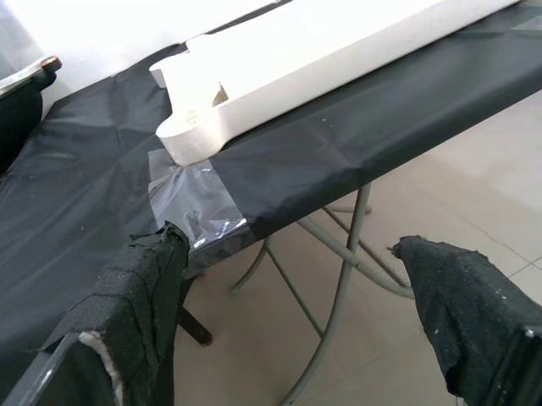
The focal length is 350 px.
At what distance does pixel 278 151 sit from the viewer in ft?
0.882

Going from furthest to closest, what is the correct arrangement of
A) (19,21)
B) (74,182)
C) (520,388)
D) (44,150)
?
(19,21)
(44,150)
(74,182)
(520,388)

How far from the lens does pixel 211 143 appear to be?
291 millimetres

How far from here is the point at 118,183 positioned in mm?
322

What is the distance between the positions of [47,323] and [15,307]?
4.2cm

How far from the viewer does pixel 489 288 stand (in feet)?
0.221

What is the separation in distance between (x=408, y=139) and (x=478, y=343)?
0.608ft

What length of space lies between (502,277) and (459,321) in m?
0.013

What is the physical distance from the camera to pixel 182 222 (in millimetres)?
238

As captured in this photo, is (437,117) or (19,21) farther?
(19,21)

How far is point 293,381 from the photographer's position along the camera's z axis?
2.814 ft

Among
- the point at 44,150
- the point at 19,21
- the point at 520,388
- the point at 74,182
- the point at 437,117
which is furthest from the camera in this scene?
the point at 19,21

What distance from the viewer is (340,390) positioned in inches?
31.64

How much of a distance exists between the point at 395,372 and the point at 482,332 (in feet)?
2.774

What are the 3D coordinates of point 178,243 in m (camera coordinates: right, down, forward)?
(-0.027, 0.010, 0.095)

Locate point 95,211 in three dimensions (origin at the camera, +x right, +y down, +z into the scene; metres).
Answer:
(-0.155, 0.005, 0.296)

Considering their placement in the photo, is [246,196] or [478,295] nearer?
[478,295]

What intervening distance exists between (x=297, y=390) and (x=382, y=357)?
8.57 inches

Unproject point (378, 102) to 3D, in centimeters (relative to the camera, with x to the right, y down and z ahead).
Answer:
(8.5, -8.3, 27.8)

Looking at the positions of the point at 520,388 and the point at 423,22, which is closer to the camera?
the point at 520,388

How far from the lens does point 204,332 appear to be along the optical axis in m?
1.025

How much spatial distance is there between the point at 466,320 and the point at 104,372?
7.1cm

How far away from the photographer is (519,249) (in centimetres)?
91.6
